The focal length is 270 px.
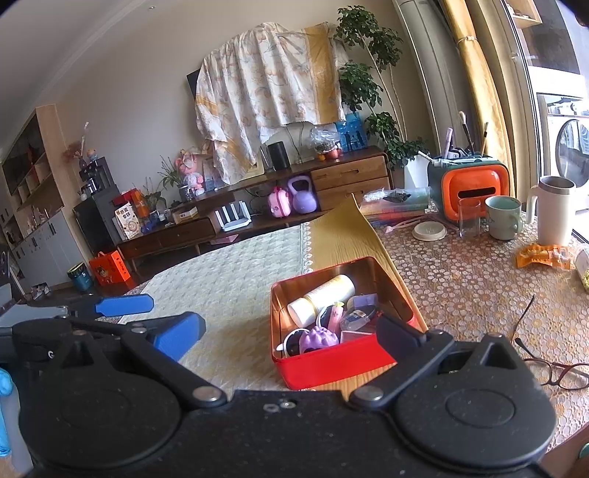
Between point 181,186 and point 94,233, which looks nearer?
point 181,186

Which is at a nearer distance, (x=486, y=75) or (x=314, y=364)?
(x=314, y=364)

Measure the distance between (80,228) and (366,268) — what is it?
3.116 m

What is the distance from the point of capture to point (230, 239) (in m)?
2.296

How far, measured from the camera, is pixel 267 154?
2033 millimetres

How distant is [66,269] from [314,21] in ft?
12.661

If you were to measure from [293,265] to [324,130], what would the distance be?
56.33 inches

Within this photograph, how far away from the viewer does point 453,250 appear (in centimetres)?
49.0

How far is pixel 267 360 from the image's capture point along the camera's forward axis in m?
0.392

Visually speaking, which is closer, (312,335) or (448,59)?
(312,335)

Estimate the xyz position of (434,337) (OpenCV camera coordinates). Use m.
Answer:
(0.049, 0.029, 0.080)

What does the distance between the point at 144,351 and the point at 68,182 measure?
3512mm

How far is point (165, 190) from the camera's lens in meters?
2.356

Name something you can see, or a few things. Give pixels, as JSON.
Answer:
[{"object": "eyeglasses", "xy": [552, 371]}]

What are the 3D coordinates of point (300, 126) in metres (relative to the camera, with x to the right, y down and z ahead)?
(0.087, -0.951, 1.957)

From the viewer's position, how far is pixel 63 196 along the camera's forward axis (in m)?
2.320

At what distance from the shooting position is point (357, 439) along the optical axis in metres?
0.043

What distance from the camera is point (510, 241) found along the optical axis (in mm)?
436
